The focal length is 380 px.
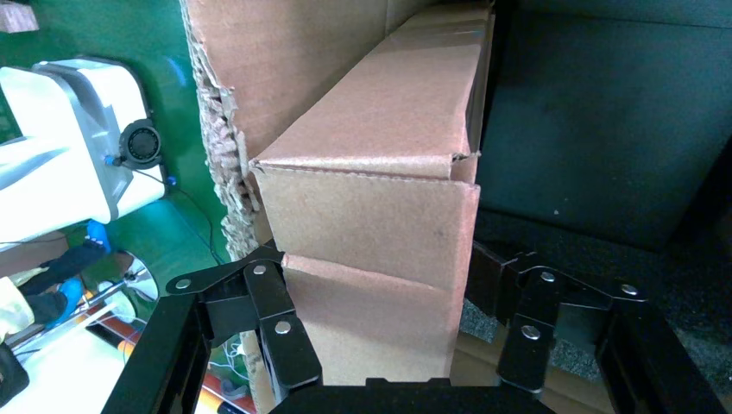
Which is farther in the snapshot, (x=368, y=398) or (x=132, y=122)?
(x=132, y=122)

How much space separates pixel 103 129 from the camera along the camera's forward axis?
4.576 ft

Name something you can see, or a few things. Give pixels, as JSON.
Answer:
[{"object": "small box", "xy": [371, 259]}]

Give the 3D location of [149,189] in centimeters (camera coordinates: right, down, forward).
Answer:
(-93.1, -9.6, 160.1)

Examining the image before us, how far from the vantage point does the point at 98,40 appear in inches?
59.76

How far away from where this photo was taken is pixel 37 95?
4.371 feet

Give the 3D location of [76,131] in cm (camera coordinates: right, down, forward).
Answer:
(-104.4, -28.8, 133.6)

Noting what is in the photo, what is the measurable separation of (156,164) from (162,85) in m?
0.319

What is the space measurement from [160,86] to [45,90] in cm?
36.1

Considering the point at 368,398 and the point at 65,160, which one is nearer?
the point at 368,398

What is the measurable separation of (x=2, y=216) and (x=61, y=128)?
1.171 ft

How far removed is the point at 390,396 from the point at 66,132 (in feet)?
5.673

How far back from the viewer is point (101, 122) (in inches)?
54.43

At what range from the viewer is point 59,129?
1375 millimetres

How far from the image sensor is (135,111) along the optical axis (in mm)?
1475

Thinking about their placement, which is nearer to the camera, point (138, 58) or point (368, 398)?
point (368, 398)

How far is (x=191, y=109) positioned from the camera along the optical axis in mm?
1477

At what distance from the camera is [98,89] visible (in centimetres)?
135.7
